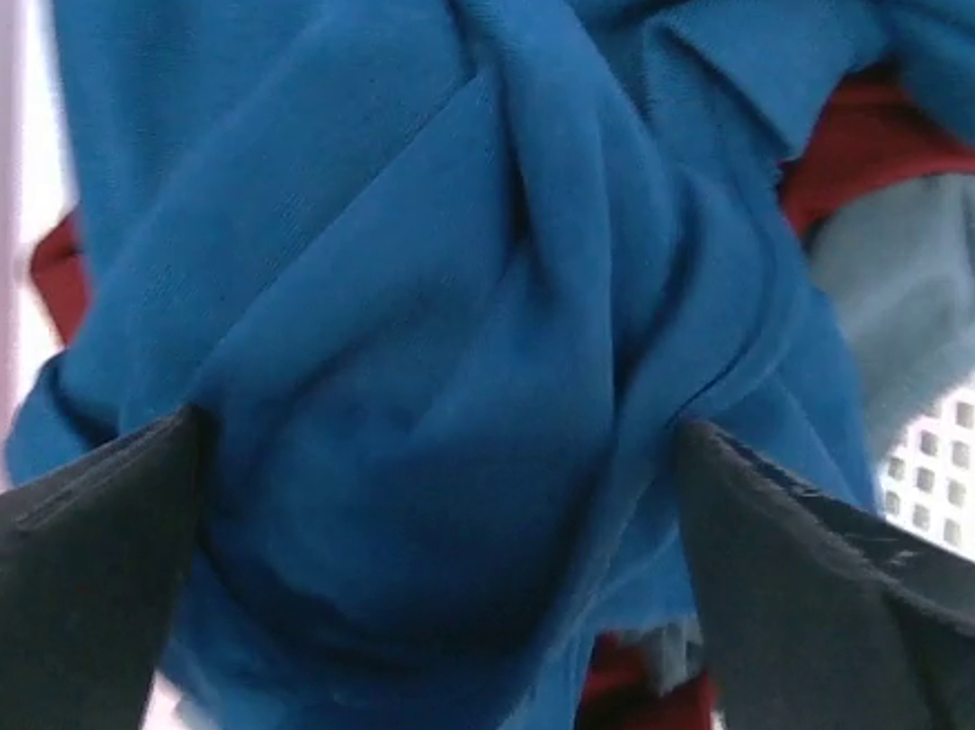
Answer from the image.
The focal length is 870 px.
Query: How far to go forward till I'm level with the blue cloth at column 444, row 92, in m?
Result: That'd be 0.031 m.
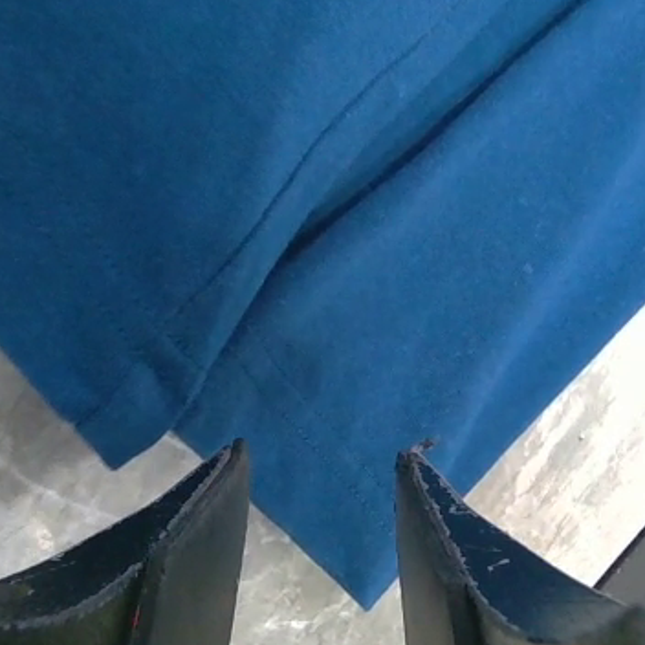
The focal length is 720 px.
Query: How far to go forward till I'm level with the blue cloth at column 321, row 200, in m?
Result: That'd be 0.048 m.
